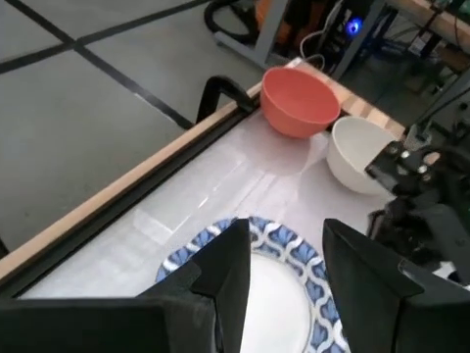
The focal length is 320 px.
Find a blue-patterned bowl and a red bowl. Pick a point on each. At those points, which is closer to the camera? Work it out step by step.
Blue-patterned bowl: at (277, 243), depth ~ 41.3 cm
Red bowl: at (301, 107), depth ~ 60.5 cm
Comparison: 41.3 < 60.5
Closer: blue-patterned bowl
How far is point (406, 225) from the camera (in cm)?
28.6
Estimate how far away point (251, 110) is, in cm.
57.1
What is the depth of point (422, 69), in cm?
288.2
